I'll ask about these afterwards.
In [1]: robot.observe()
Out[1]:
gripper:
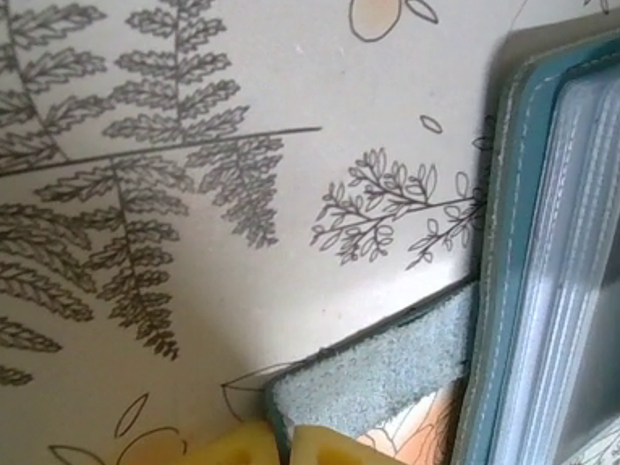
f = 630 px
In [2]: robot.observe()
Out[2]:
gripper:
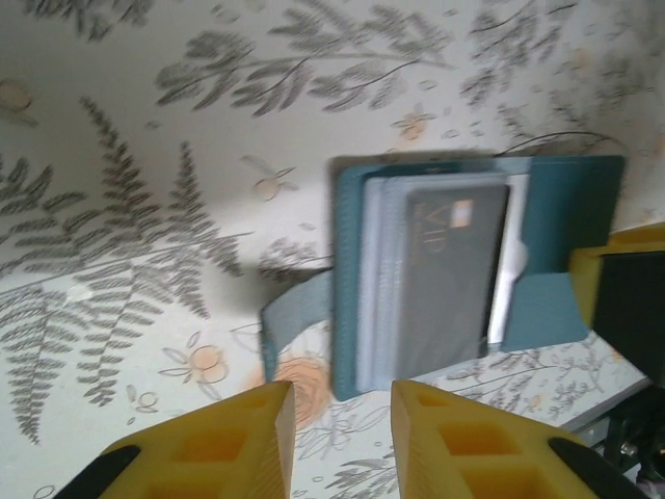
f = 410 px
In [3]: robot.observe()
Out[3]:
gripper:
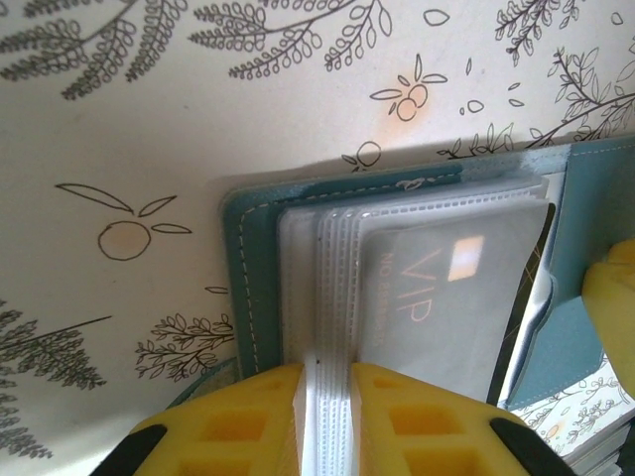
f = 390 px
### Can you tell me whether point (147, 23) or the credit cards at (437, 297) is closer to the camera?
point (147, 23)

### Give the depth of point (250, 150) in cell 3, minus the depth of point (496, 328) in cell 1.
-42 mm

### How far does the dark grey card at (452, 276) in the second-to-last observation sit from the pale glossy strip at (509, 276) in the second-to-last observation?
around 35 mm

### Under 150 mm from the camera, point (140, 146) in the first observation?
yes

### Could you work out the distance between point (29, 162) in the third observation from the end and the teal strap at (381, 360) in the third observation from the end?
around 69 mm

